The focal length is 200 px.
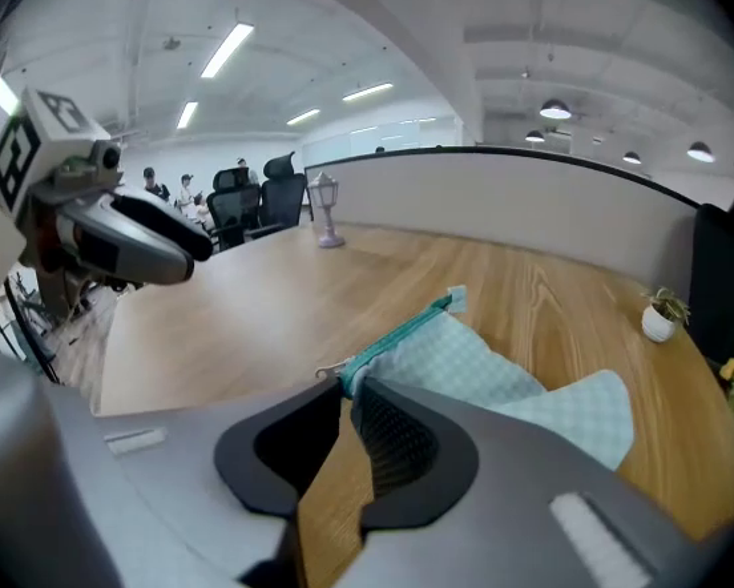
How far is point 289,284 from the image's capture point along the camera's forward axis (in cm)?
36.5

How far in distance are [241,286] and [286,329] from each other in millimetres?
195

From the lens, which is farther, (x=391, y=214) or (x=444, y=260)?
(x=391, y=214)

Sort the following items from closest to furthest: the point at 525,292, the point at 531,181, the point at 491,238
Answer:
the point at 525,292 < the point at 531,181 < the point at 491,238

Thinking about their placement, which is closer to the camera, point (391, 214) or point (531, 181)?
point (531, 181)

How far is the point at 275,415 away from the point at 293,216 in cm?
146.2

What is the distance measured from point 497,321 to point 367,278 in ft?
0.724

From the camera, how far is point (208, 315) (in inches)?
11.14

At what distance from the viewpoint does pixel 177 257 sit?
97 millimetres

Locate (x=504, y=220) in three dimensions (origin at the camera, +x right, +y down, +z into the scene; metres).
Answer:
(0.385, -0.200, 0.479)

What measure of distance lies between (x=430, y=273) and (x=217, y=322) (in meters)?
0.377

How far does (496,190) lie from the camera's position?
45.6 cm

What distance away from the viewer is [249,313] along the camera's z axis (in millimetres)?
288

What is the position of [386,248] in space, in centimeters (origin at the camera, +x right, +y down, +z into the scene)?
(4.9, -11.6, 49.9)

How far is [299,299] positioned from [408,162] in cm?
53.8

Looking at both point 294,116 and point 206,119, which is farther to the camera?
point 294,116

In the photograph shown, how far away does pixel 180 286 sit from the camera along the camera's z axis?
1.274 feet

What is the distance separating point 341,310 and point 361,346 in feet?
0.253

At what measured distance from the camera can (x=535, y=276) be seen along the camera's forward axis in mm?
336

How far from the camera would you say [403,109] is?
3.888 m

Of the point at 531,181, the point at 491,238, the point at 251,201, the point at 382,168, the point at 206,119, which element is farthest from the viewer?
the point at 206,119

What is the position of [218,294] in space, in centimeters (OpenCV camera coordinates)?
(-29.7, 0.4, 34.5)

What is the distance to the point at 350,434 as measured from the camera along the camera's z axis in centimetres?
14.5
